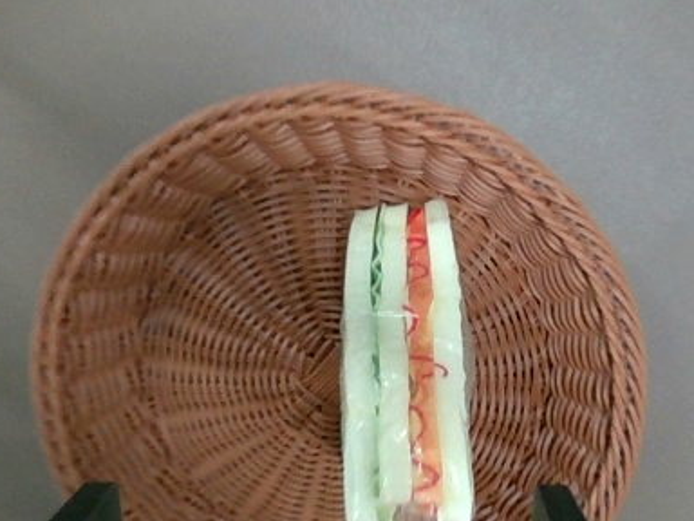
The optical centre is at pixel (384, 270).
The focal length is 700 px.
- Output the position of the sandwich relative to the camera: x, y, z in metres, axes x forward, y right, z down.
= (0.281, 0.011, 0.040)
